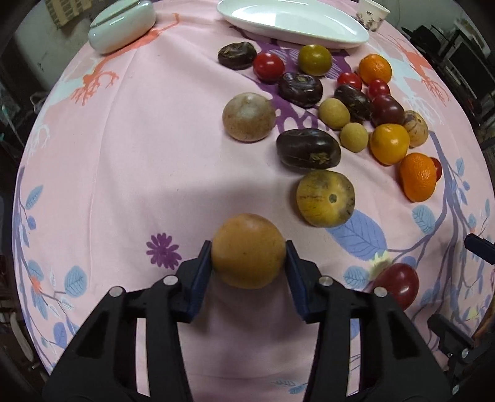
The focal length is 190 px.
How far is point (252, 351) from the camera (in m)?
0.104
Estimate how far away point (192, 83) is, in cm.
16.4
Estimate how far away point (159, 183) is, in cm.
13.7
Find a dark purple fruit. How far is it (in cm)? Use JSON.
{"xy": [303, 90], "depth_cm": 14.1}
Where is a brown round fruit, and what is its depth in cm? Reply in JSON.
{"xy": [248, 246], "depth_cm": 10.0}
